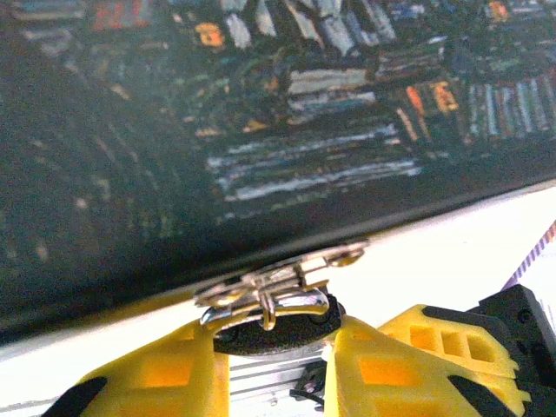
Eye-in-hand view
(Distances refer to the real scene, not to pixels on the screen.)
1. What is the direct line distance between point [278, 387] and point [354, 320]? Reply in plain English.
The real-world distance between point [278, 387] and point [354, 320] is approximately 0.413 metres.
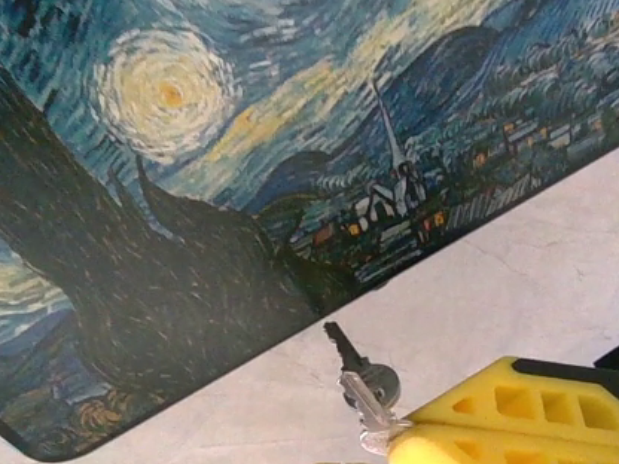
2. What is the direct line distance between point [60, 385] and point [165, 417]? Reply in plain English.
The real-world distance between point [60, 385] and point [165, 417] is approximately 0.147 metres.
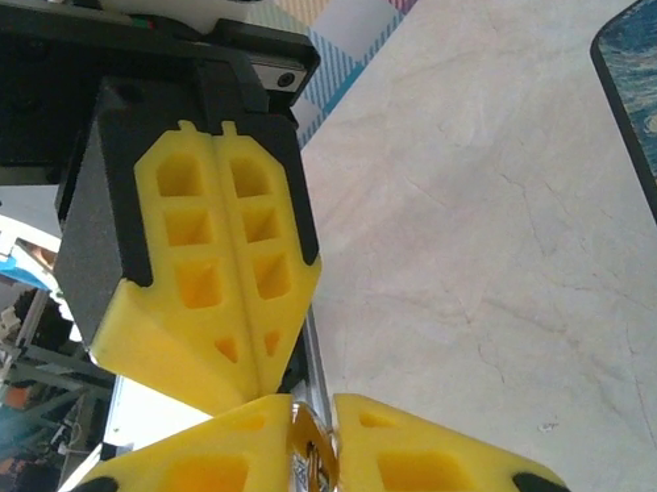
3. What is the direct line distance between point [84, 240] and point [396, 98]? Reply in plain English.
The real-world distance between point [84, 240] and point [396, 98] is approximately 0.502 metres.
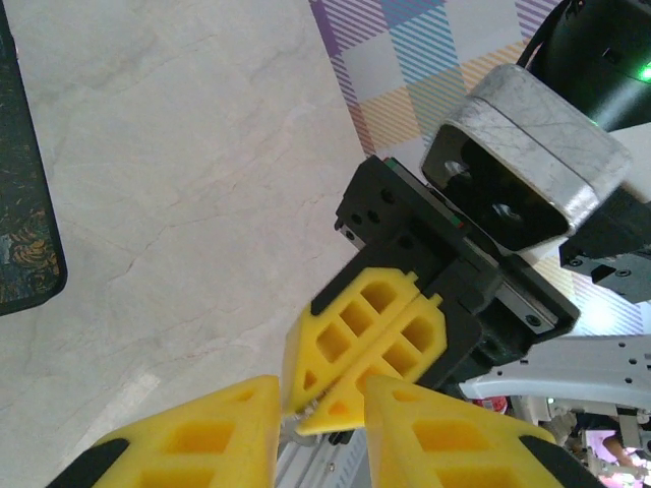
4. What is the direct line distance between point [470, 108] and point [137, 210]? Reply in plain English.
The real-world distance between point [470, 108] and point [137, 210] is approximately 0.283 metres.
